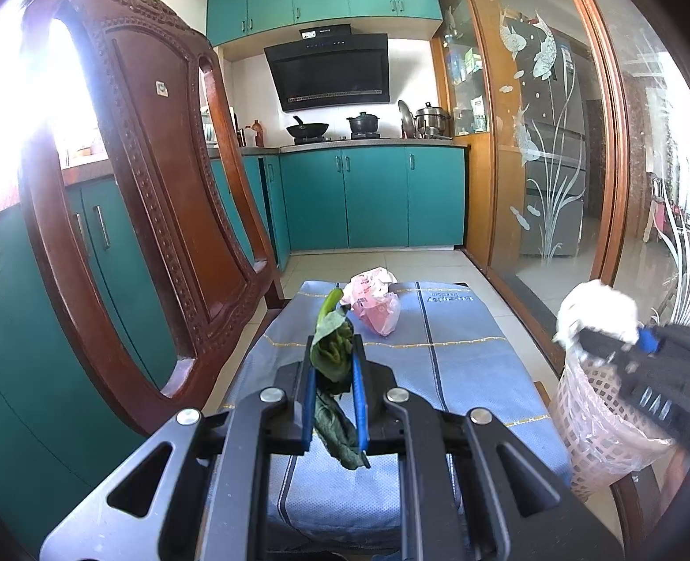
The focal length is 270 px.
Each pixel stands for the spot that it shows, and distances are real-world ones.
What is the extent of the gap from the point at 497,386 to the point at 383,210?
162.8cm

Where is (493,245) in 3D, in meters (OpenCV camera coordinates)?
(0.864, -0.198, 1.394)

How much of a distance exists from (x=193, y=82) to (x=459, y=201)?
1.791 m

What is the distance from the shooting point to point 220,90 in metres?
0.366

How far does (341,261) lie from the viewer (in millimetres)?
1838

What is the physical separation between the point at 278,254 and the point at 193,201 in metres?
1.352

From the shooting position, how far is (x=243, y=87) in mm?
1847

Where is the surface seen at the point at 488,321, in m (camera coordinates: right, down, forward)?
(0.244, 0.069, 0.413)

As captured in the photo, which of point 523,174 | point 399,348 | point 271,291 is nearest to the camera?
point 399,348

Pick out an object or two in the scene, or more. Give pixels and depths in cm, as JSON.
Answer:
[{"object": "wilted green leaf", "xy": [332, 359], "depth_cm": 10.4}, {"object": "blue cloth", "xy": [454, 346], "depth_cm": 37.3}]

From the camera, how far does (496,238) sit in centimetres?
136.0

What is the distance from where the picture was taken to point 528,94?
0.733m

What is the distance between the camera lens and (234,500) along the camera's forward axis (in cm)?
3.8

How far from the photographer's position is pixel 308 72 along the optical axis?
1611mm

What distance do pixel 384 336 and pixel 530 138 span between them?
42.92 inches

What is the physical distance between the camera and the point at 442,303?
47.9 cm

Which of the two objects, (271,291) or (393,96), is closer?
(271,291)

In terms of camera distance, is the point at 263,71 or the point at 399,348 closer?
the point at 399,348
